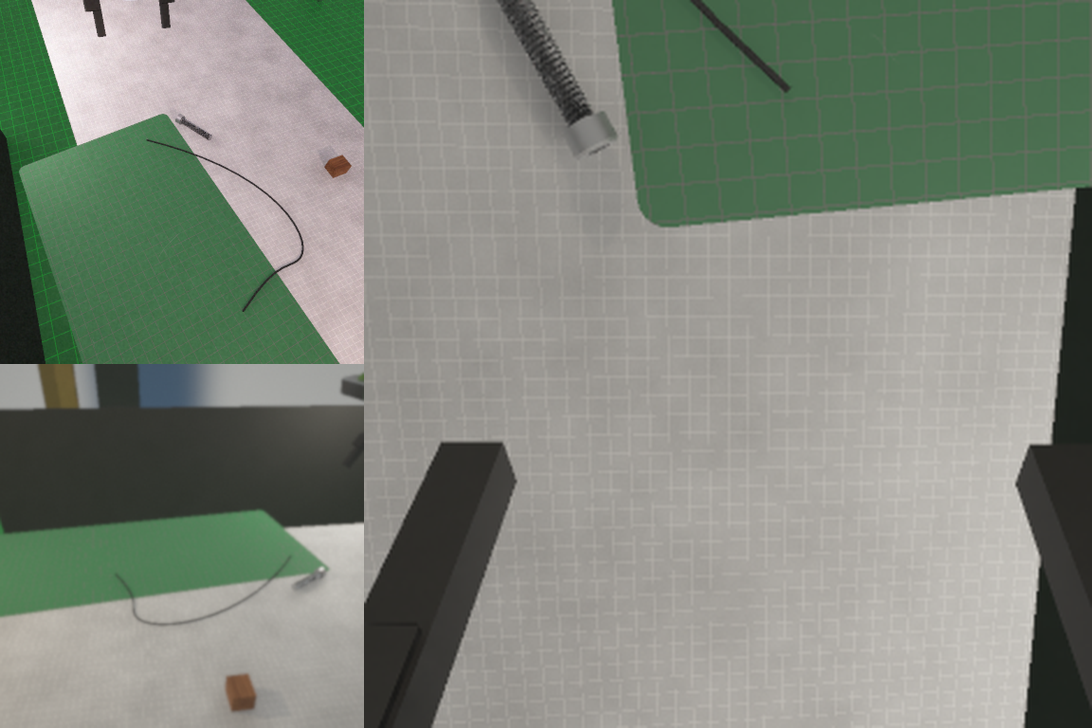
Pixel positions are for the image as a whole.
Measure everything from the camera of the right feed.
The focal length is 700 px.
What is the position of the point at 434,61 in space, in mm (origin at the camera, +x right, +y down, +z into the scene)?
(-111, -115, 265)

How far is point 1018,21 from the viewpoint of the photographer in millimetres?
270

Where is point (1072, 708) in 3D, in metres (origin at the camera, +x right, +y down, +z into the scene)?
(0.479, 0.479, 0.971)

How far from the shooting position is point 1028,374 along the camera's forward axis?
12.09 inches

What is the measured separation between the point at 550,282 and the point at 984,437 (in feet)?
0.661

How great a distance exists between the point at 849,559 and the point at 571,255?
184 millimetres

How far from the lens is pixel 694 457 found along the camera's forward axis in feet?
1.014

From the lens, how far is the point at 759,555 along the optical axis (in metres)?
0.322

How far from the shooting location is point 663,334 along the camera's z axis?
295 mm

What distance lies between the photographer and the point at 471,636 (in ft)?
1.065

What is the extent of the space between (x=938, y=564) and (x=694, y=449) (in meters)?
0.128

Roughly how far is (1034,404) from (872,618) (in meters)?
0.125

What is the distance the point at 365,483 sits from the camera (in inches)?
12.00

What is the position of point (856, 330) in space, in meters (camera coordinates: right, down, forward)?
(0.056, -0.015, 0.298)

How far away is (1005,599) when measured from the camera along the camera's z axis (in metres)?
0.334

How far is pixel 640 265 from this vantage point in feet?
0.944
